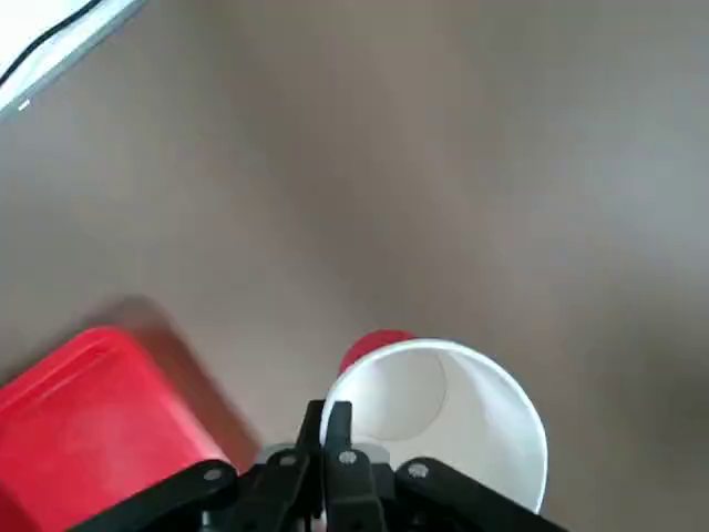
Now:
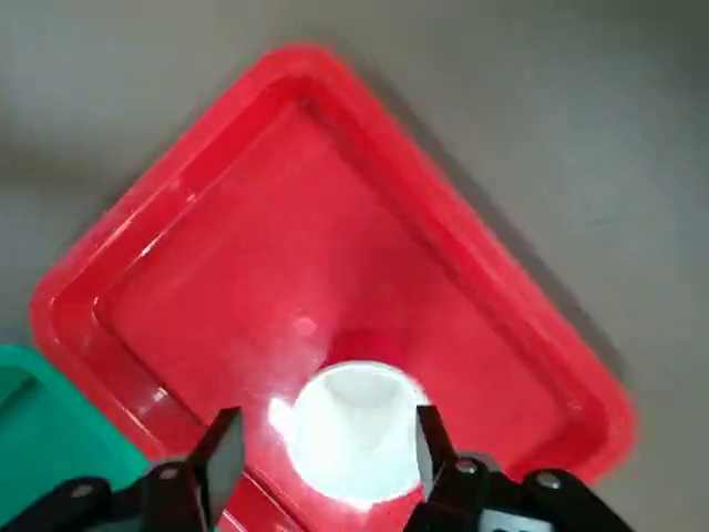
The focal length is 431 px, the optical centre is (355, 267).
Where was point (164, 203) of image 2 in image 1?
[25, 394]
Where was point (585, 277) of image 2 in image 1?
hidden
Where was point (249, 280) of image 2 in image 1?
[90, 440]
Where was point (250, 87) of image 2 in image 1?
[78, 342]
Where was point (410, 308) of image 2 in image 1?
hidden
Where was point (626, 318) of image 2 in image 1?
hidden
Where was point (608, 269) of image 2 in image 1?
hidden
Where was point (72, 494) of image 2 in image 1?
on the gripper
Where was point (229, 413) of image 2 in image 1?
on the gripper
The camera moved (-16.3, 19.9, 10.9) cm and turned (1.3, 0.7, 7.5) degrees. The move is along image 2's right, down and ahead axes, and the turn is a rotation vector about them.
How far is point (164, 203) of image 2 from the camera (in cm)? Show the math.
Match in image 1: (25, 394)
Lens distortion: small
Without the rotation = (25, 394) rotated by (-1.3, -0.7, -7.5) degrees = (34, 449)
Shift in y = 449 - 203 = 246 px
Pixels from centre = 449 - 267 = 182 px
Depth = (focal length × move down - pixels from centre × move ahead) / shift = (431 × 19.9 - 182 × 10.9) / 246 = (8576.9 - 1983.8) / 246 = 6593.1 / 246 = 26.8 cm
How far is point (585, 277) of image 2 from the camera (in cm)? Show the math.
Match in image 1: hidden, so can't triangulate
Depth ≈ 29.0 cm
